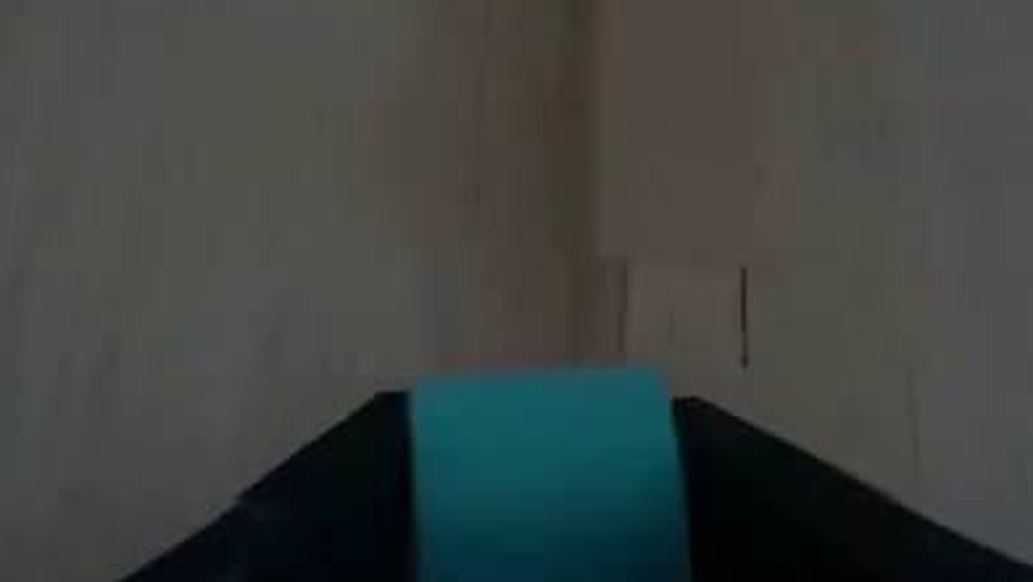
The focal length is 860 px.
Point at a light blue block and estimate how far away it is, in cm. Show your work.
Pixel: (554, 580)
Opposite edges: (417, 528), (682, 515)
Apparent size = sqrt((682 - 417)^2 + (528 - 515)^2) = 265 px
True size ≈ 2.8 cm
Distance from the camera = focal length * true size / apparent size = 860 * 2.8 / 265 = 9.1 cm
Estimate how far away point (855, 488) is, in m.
0.078
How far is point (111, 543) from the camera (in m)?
0.105
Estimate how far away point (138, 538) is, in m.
0.105
